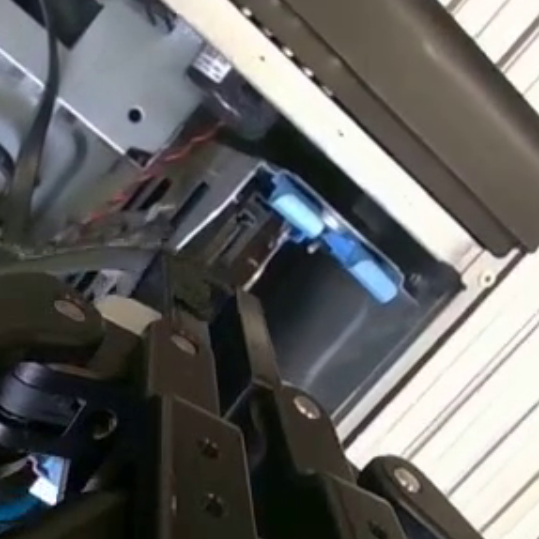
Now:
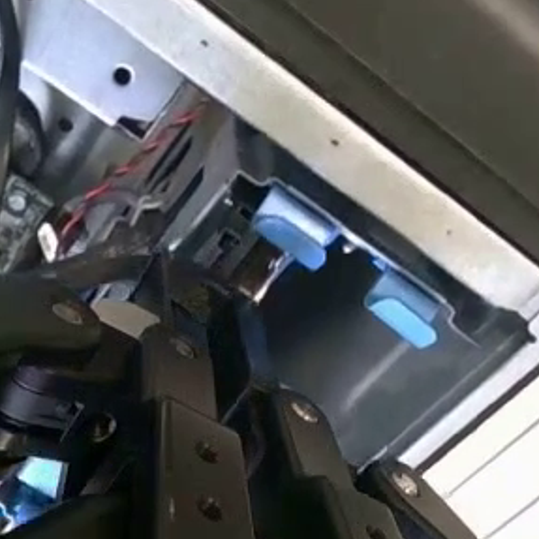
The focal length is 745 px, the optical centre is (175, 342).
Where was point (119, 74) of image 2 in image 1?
[132, 113]
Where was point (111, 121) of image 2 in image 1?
[122, 151]
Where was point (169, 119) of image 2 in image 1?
[166, 153]
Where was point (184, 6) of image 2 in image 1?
[252, 32]
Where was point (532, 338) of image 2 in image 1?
[464, 287]
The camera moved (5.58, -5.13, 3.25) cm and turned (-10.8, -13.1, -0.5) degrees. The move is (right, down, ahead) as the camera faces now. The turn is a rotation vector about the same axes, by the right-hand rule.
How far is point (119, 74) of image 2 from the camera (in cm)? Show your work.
Same point in image 1: (132, 113)
Lens distortion: small
Corrected for the turn = (132, 113) rotated by (10.8, 13.1, 0.5) degrees = (311, -57)
Parallax in x = 311 − 119 = 192 px
Pixels from centre = 311 − 175 = 136 px
Depth = (focal length × move right − pixels from centre × move ahead) ÷ parallax = (745 × 5.58 − 136 × 3.25) ÷ 192 = (4157.1 − 442) ÷ 192 = 3715.1 ÷ 192 = 19.3 cm
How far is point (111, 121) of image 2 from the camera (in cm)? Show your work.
Same point in image 1: (122, 151)
Lens distortion: small
Corrected for the turn = (122, 151) rotated by (10.8, 13.1, 0.5) degrees = (299, -12)
Parallax in x = 299 − 111 = 188 px
Pixels from centre = 299 − 175 = 124 px
Depth = (focal length × move right − pixels from centre × move ahead) ÷ parallax = (745 × 5.58 − 124 × 3.25) ÷ 188 = (4157.1 − 403) ÷ 188 = 3754.1 ÷ 188 = 20.0 cm
